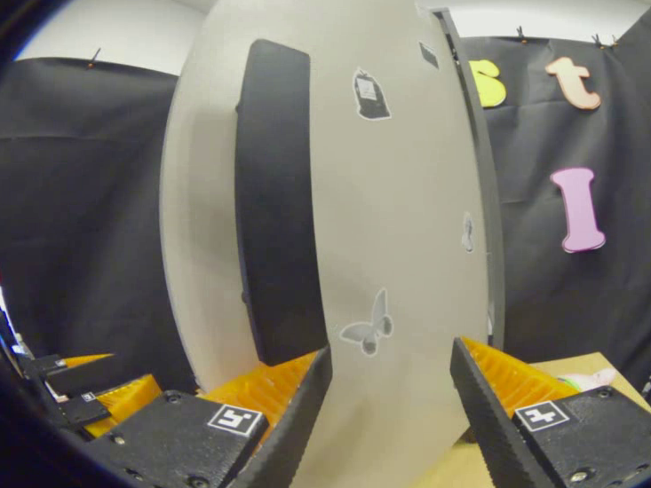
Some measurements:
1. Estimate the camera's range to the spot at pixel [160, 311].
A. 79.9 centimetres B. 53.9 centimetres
A. 79.9 centimetres
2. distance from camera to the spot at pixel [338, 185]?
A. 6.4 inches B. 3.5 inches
A. 6.4 inches
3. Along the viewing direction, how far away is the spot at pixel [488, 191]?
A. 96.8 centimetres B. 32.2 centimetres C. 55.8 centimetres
B. 32.2 centimetres
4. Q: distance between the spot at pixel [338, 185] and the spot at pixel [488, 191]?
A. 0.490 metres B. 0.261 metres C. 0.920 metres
B. 0.261 metres
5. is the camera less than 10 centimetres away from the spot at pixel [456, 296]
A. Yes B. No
B. No
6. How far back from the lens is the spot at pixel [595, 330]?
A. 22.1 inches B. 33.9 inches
A. 22.1 inches
